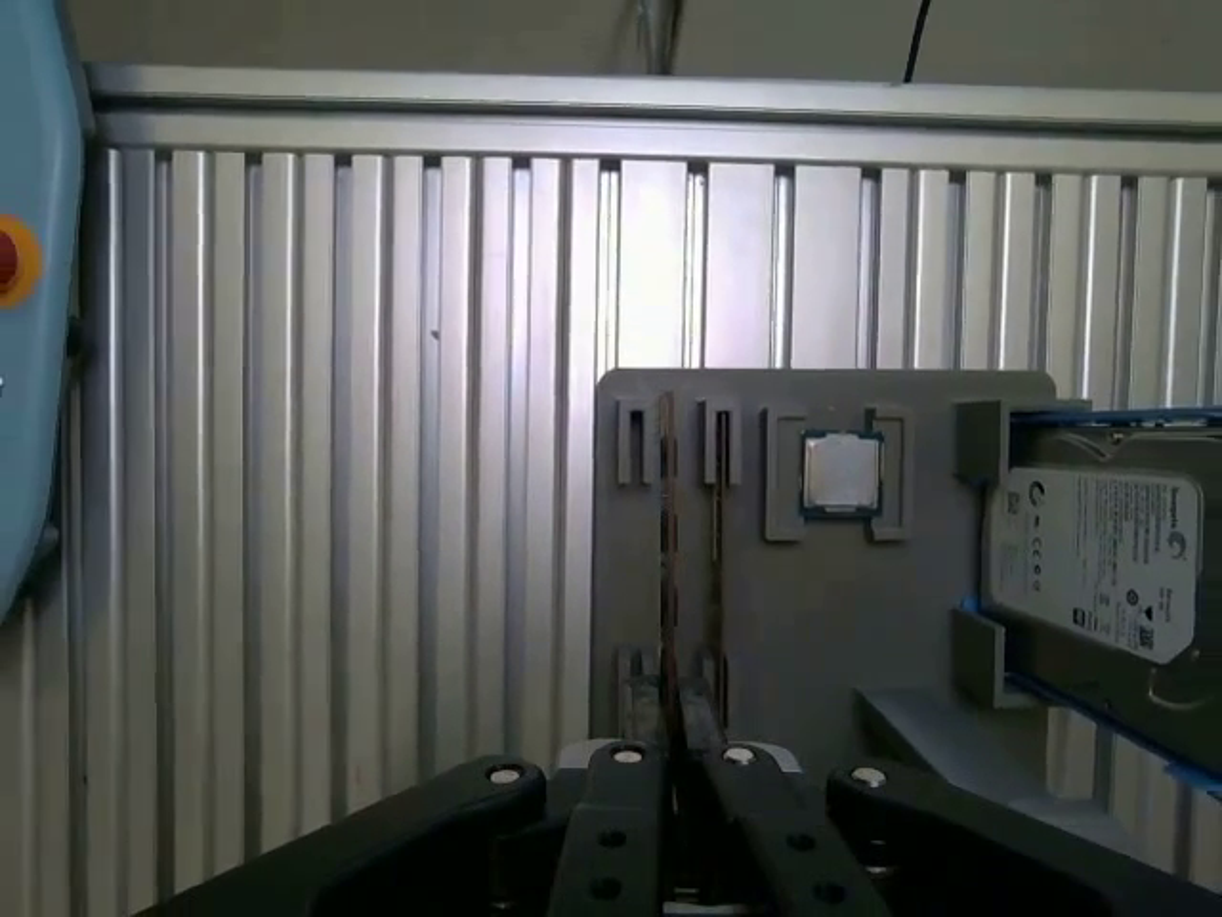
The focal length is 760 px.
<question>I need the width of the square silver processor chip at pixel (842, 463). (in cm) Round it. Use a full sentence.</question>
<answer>To fit around the square silver processor chip at pixel (842, 463), the fingers should spread 3 cm.</answer>
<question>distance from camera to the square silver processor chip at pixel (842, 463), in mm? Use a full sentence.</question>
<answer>In this image, the depth of the square silver processor chip at pixel (842, 463) is roughly 322 mm.</answer>
